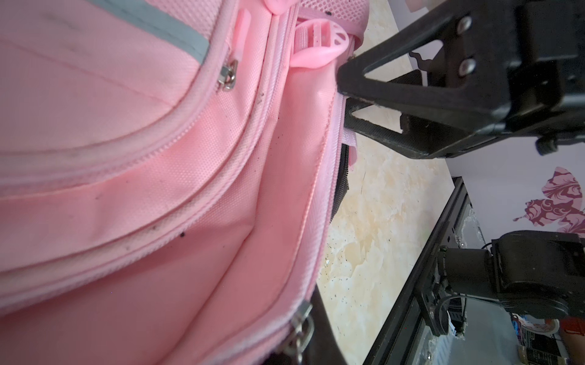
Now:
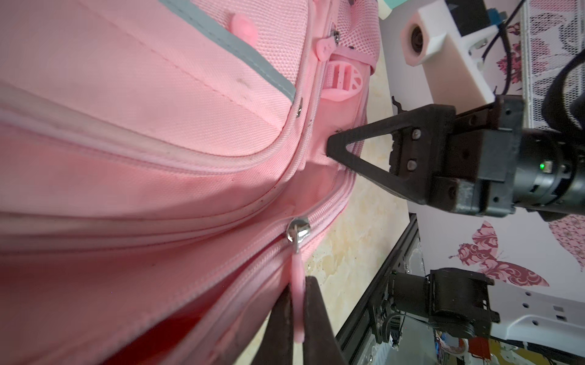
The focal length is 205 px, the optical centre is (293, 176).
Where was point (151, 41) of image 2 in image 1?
out of view
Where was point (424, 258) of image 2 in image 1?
[481, 226]
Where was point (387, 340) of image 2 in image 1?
[445, 332]
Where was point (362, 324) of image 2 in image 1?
[411, 315]
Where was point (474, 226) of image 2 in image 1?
[545, 176]
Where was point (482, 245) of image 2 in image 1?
[558, 198]
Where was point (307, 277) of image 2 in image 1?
moved
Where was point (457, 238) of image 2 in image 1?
[523, 196]
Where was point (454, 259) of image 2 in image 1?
[521, 221]
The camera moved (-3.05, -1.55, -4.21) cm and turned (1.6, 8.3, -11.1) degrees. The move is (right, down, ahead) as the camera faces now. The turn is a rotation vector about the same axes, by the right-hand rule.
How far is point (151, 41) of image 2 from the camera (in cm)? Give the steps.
In image 1: out of view, so can't triangulate
Depth by eye ≈ 6.7 cm
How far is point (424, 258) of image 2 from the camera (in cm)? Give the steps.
In image 1: (481, 226)
Lens distortion: small
Without the rotation = (481, 226) rotated by (-1.6, -8.3, 11.1) degrees = (422, 256)
Shift in x = 422 − 424 = -2 px, too small to triangulate
Depth by eye ≈ 65.0 cm
